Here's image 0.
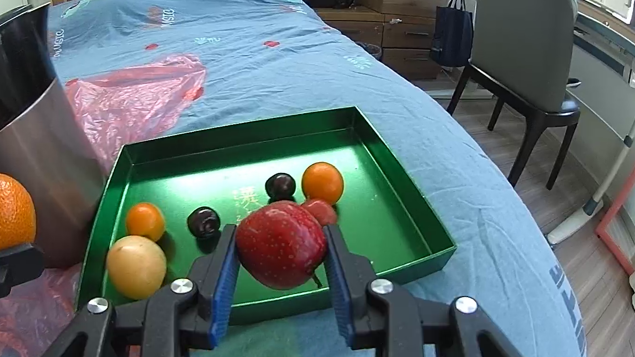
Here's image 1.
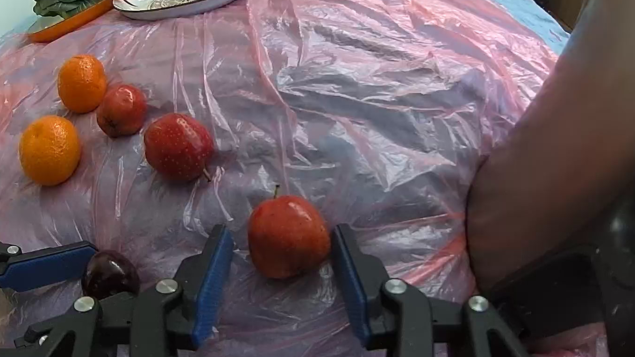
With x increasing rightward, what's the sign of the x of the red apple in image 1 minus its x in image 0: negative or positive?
negative
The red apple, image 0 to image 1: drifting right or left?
left
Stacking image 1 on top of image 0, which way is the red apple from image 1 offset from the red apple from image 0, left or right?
left
